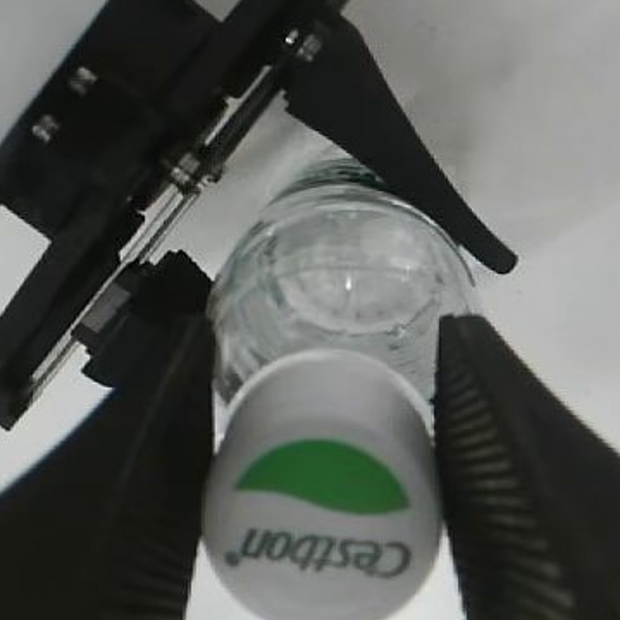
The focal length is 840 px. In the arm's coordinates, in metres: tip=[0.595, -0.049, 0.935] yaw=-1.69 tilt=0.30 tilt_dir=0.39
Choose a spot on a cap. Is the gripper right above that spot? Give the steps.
Cap: pixel (319, 520)
Where the gripper would land: (328, 381)
Error right in the image ~ 0.001 m
Error up in the image ~ -0.012 m
Image right, in the arm's axes = (cos(yaw), sin(yaw)) = (cos(-1.69), sin(-1.69)) = (-0.119, -0.993)
Image up, in the arm's axes = (-sin(yaw), cos(yaw)) = (0.993, -0.119)
Move = error right * image right + error up * image up = 0.001 * (-0.119, -0.993) + (-0.012) * (0.993, -0.119) = (-0.012, 0.000) m
Goal = tip + move = (0.595, -0.049) + (-0.012, 0.000) = (0.583, -0.049) m
Distance to move = sqrt((-0.012)**2 + 0.000**2) = 0.012 m
Lined up (within 0.02 m)? 0.012 < 0.02, so yes
